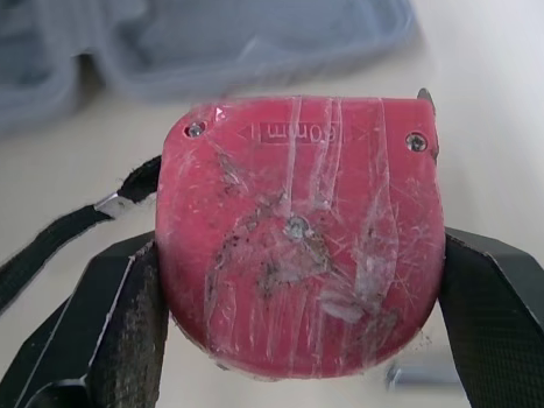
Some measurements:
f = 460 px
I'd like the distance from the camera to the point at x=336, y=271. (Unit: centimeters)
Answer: Around 8.5 centimeters.
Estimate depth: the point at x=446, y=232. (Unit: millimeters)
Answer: Around 97 millimeters.
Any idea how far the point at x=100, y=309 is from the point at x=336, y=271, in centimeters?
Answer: Around 4.1 centimeters.
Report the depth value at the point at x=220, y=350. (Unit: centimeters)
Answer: Around 8.3 centimeters.
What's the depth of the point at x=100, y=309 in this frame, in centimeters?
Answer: Around 6.5 centimeters.
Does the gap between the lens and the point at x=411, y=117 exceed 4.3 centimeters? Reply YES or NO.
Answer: YES.
